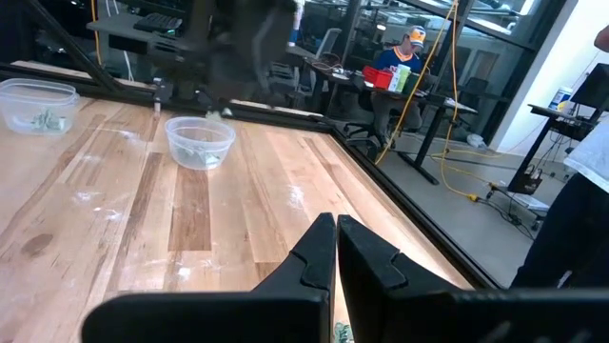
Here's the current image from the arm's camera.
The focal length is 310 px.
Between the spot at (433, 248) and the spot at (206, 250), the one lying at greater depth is the spot at (433, 248).
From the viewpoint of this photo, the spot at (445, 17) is 3332 mm away.
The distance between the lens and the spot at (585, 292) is 36 mm.
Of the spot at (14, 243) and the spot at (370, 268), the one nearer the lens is the spot at (370, 268).
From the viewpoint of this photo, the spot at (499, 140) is 4226 mm away.
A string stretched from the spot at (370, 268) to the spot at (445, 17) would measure 3964 mm.
